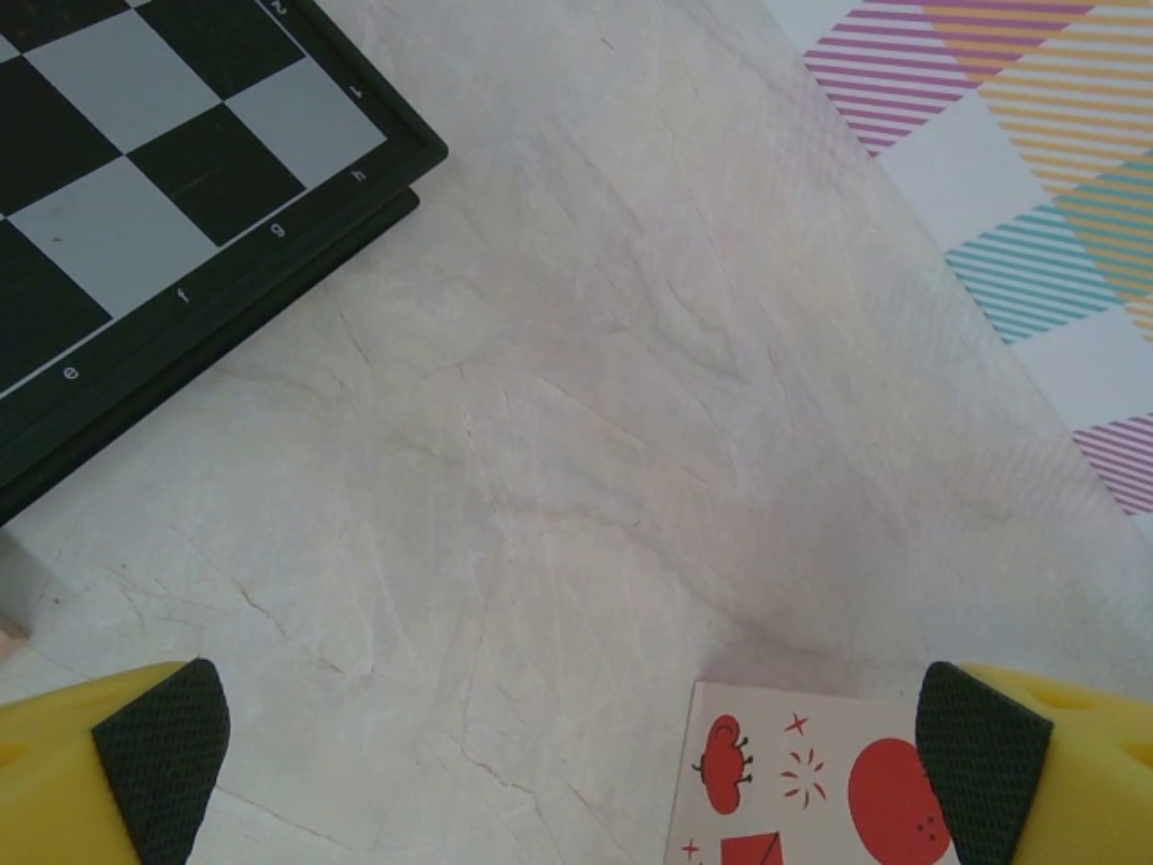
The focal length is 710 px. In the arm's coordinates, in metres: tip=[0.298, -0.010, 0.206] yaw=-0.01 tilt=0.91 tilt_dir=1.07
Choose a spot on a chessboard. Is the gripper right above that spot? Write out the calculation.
Chessboard: pixel (206, 152)
Spot straight below the gripper: (294, 679)
Offset right in the picture ≈ -0.055 m
Offset up in the picture ≈ 0.169 m
Picture right, in the arm's axes = (cos(yaw), sin(yaw)) = (cos(-0.01), sin(-0.01)) = (1.000, -0.010)
Picture up, in the arm's axes = (-sin(yaw), cos(yaw)) = (0.010, 1.000)
Move = offset right × picture right + offset up × picture up = -0.055 × (1.000, -0.010) + 0.169 × (0.010, 1.000) = (-0.053, 0.170) m
Goal = tip + move = (0.298, -0.010) + (-0.053, 0.170) = (0.245, 0.160) m
Length of the move = √((-0.053)² + 0.170²) = 0.178 m
Lined up (within 0.02 m)? 0.178 ≥ 0.02, so no
